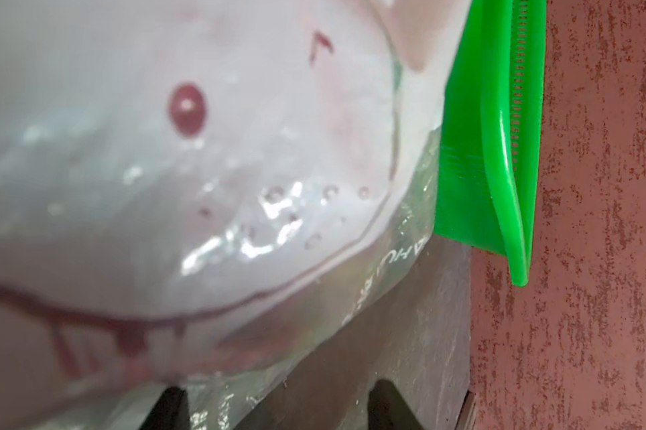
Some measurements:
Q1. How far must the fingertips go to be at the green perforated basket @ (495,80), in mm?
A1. Distance from the claw tips to the green perforated basket @ (495,80) is estimated at 145 mm.

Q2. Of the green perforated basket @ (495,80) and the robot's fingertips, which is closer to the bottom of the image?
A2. The robot's fingertips are closer to the bottom edge than the green perforated basket @ (495,80).

